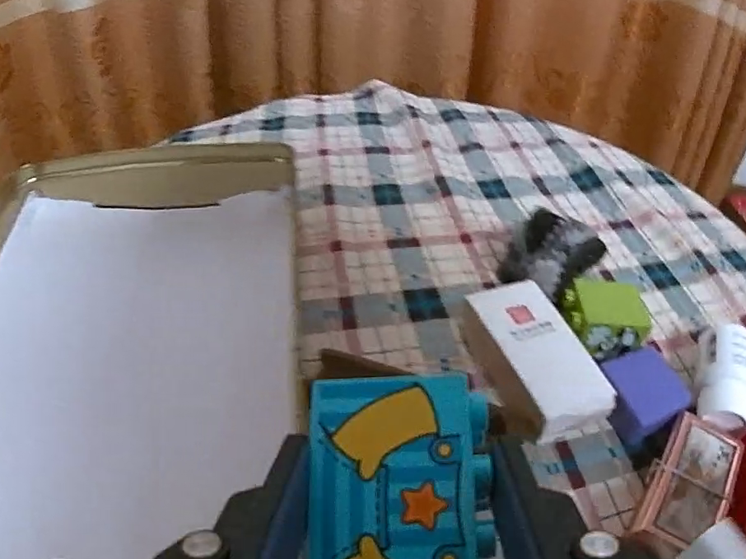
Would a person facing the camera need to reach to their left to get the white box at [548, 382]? Yes
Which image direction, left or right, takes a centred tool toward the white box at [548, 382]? Right
